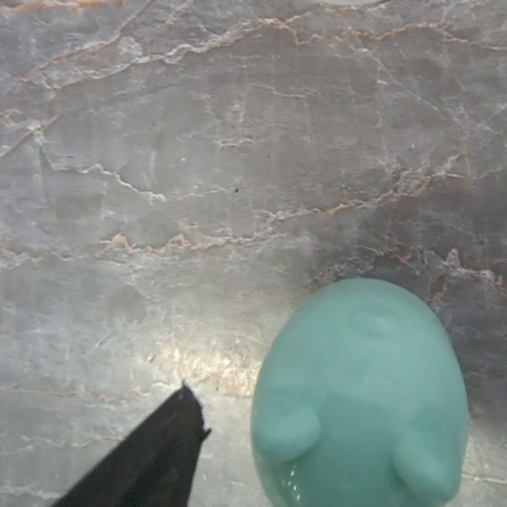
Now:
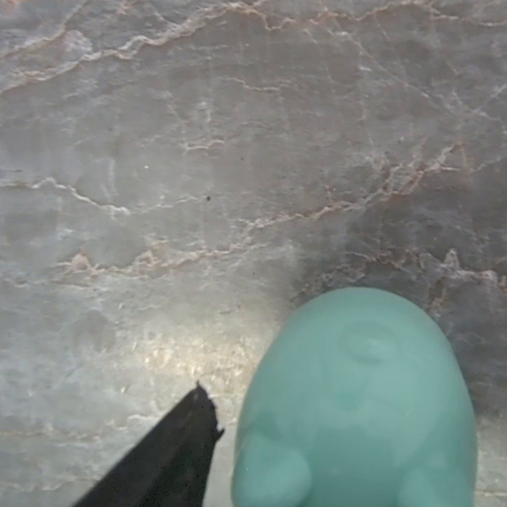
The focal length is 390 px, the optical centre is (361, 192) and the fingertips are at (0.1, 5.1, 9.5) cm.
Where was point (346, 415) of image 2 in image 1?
[352, 384]
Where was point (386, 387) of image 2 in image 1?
[389, 362]
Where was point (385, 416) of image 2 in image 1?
[387, 388]
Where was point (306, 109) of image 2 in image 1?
[328, 115]
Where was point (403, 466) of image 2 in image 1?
[400, 428]
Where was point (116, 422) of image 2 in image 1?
[141, 388]
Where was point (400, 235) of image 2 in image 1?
[407, 233]
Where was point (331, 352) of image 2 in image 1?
[342, 327]
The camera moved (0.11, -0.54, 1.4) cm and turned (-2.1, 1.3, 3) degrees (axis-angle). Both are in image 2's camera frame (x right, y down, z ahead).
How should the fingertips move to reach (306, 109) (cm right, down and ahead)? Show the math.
Match in image 1: (328, 115)
Lens distortion: small
With the camera's turn undone = (328, 115) rotated by (2.1, -1.3, -3) degrees = (314, 102)
Disparity in x = 314 − 306 = 8 px, too small to triangulate
Depth ≈ 13.2 cm
Right of the camera ≈ -1.9 cm
Down from the camera ≈ -2.6 cm
From the fingertips = (right, down, depth) − fingertips = (-1.9, -2.6, 13.2) − (0.1, 5.1, 9.5) = (-2.0, -7.7, 3.7) cm
Between the fingers? no
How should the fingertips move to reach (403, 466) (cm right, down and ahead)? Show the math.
Match in image 1: (400, 428)
Lens distortion: small
With the camera's turn undone = (400, 428) rotated by (2.1, -1.3, -3) degrees = (402, 406)
Disparity in y = 406 − 466 = -60 px
Pixels from centre = 406 − 192 = 214 px
Depth = (focal length × move down − pixels from centre × move ahead) ÷ disparity = (390 × (-0.54) − 214 × 1.4) ÷ (-60) = (-210.6 − 299.6) ÷ (-60) = -510.2 ÷ (-60) = 8.5 cm
Right of the camera ≈ 0.9 cm
Down from the camera ≈ 5.6 cm
From the fingertips = (right, down, depth) − fingertips = (0.9, 5.6, 8.5) − (0.1, 5.1, 9.5) = (0.8, 0.5, -1.0) cm
Between the fingers? yes
